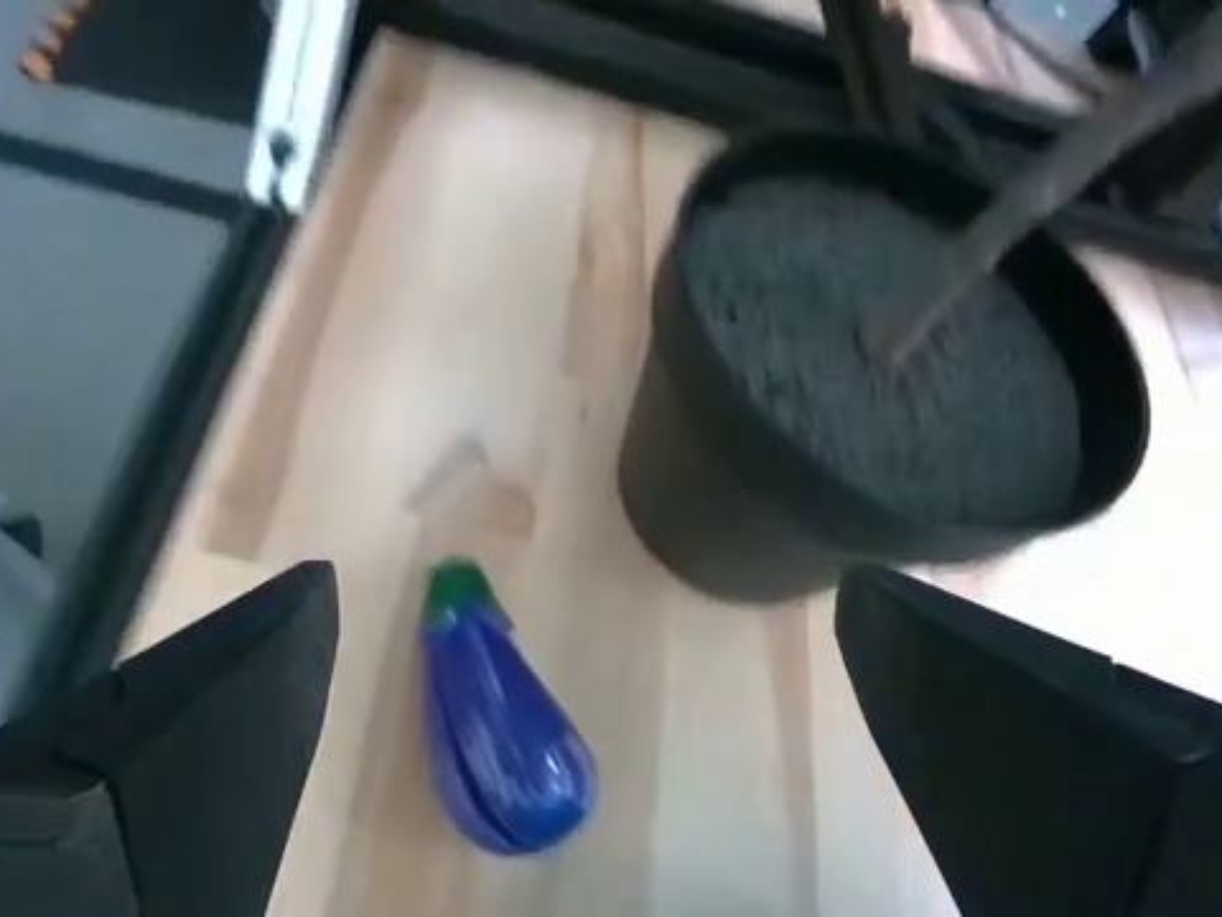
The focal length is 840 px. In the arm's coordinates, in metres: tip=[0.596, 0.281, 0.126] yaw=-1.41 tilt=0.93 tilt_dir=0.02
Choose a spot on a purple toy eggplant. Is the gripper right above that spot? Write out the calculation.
Purple toy eggplant: pixel (500, 727)
Where the gripper would land: (498, 756)
Gap right in the picture ≈ 0.000 m
Gap up in the picture ≈ 0.007 m
Picture right, in the arm's axes = (cos(yaw), sin(yaw)) = (cos(-1.41), sin(-1.41)) = (0.160, -0.987)
Picture up, in the arm's axes = (-sin(yaw), cos(yaw)) = (0.987, 0.160)
Move = gap right × picture right + gap up × picture up = 0.000 × (0.160, -0.987) + 0.007 × (0.987, 0.160) = (0.007, 0.001) m
Goal = tip + move = (0.596, 0.281) + (0.007, 0.001) = (0.603, 0.282) m
Length of the move = √(0.007² + 0.001²) = 0.007 m
Lined up (within 0.02 m)? 0.007 < 0.02, so yes
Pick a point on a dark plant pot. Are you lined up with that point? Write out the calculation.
Dark plant pot: pixel (882, 411)
Where the gripper would land: (498, 756)
Gap right in the picture ≈ 0.076 m
Gap up in the picture ≈ 0.066 m
Picture right, in the arm's axes = (cos(yaw), sin(yaw)) = (cos(-1.41), sin(-1.41)) = (0.160, -0.987)
Picture up, in the arm's axes = (-sin(yaw), cos(yaw)) = (0.987, 0.160)
Move = gap right × picture right + gap up × picture up = 0.076 × (0.160, -0.987) + 0.066 × (0.987, 0.160) = (0.077, -0.064) m
Goal = tip + move = (0.596, 0.281) + (0.077, -0.064) = (0.673, 0.217) m
Length of the move = √(0.077² + (-0.064)²) = 0.100 m
Lined up (within 0.02 m)? 0.100 ≥ 0.02, so no
